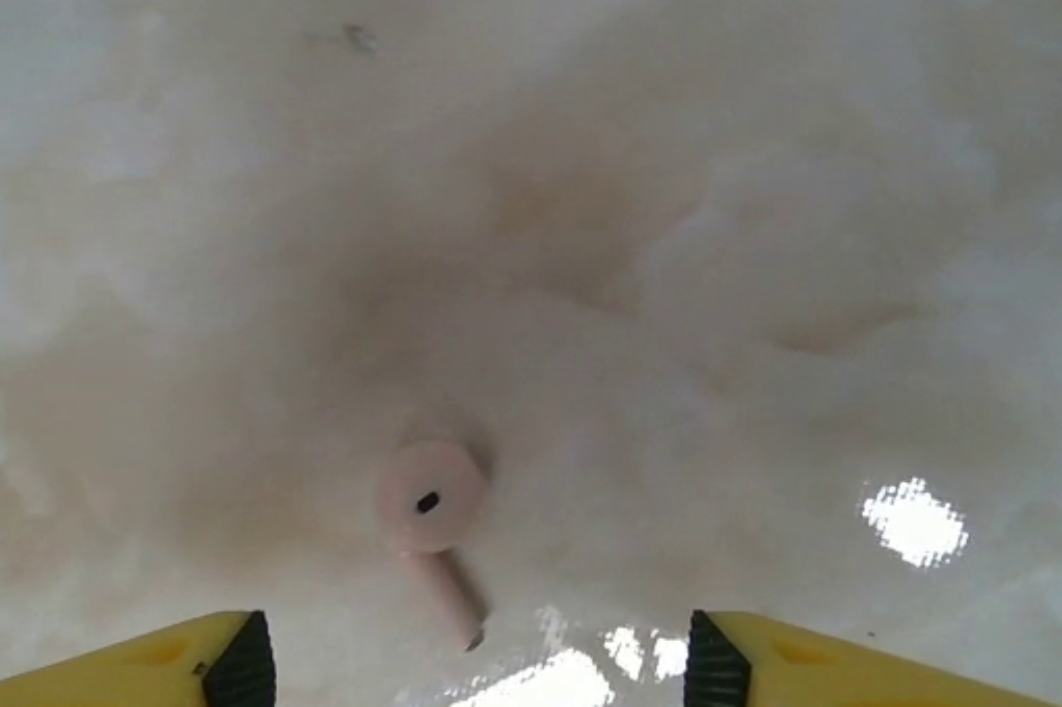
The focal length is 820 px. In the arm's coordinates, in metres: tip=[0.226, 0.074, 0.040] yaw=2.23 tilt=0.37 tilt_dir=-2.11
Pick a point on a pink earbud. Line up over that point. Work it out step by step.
Pink earbud: pixel (433, 506)
Where the gripper would land: (509, 549)
Error right in the picture: about -0.012 m
Error up in the picture: about 0.007 m
Picture right, in the arm's axes = (cos(yaw), sin(yaw)) = (cos(2.23), sin(2.23)) = (-0.612, 0.790)
Picture up, in the arm's axes = (-sin(yaw), cos(yaw)) = (-0.790, -0.612)
Move = error right * picture right + error up * picture up = -0.012 * (-0.612, 0.790) + 0.007 * (-0.790, -0.612) = (0.002, -0.014) m
Goal = tip + move = (0.226, 0.074) + (0.002, -0.014) = (0.228, 0.060) m
Length of the move = sqrt(0.002^2 + (-0.014)^2) = 0.014 m
Lined up before the move (within 0.02 m)? 0.014 < 0.02, so yes
